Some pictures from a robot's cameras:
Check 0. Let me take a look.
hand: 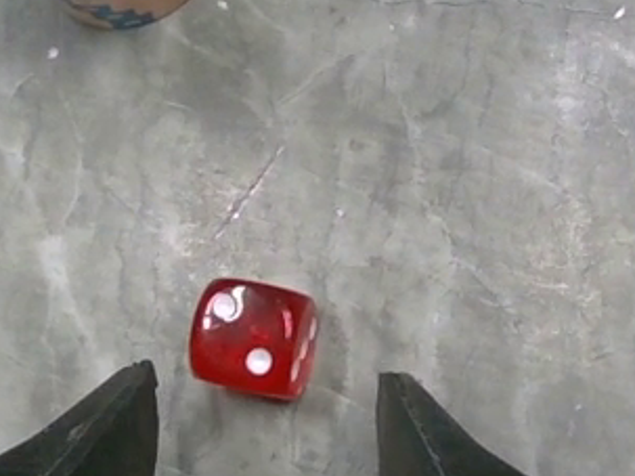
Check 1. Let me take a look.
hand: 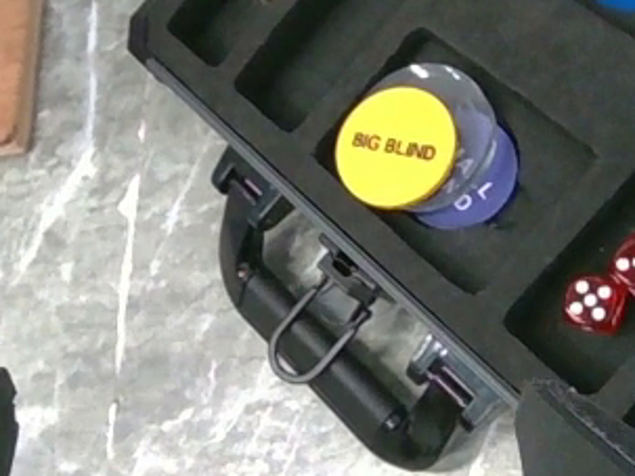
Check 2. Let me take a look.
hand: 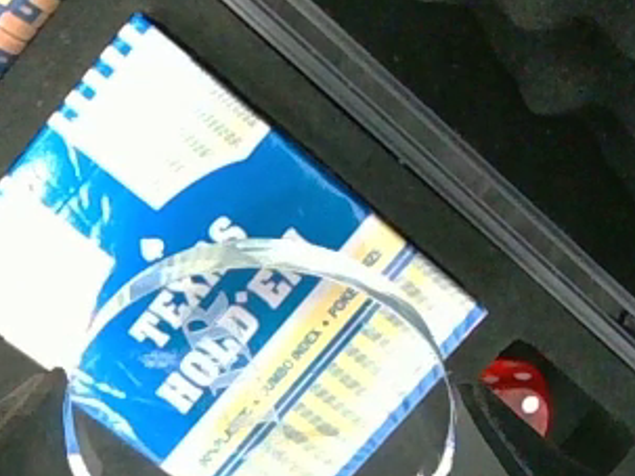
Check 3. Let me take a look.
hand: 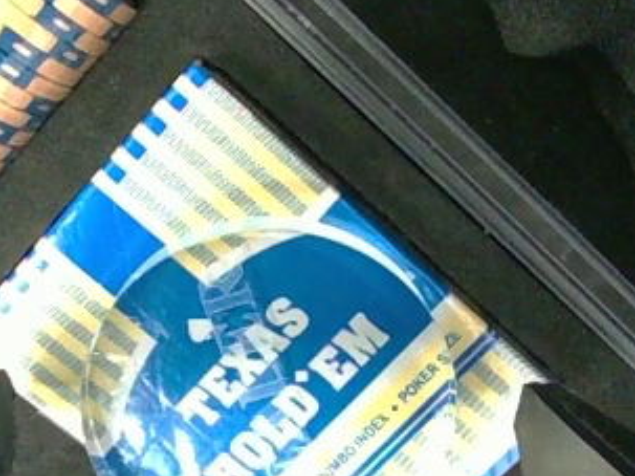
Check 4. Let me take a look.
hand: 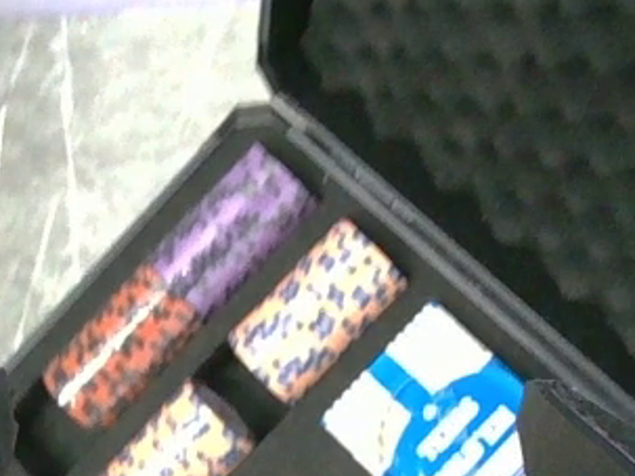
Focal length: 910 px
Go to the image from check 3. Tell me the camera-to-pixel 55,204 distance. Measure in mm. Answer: 159 mm
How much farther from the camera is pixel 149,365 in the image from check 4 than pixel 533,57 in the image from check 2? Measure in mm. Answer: 202 mm
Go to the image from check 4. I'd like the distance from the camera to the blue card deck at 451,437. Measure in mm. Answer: 345 mm
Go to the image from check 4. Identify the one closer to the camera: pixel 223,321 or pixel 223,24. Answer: Pixel 223,321
